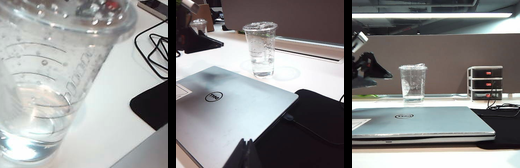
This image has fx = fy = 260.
Looking at the surface at column 35, row 40 and the surface at column 115, row 82, the one further back is the surface at column 115, row 82.
The camera's distance to the surface at column 63, row 144 comes out to 254 mm.
The camera sees the cup at column 50, row 62 at a depth of 146 mm.
As the crow flies, the surface at column 3, row 56 to the cup at column 50, row 62 is 30 mm.
The straight-line distance between the surface at column 67, row 109 and the surface at column 101, row 46 is 56 mm.
The range from the camera to the surface at column 101, row 46 is 147 mm.
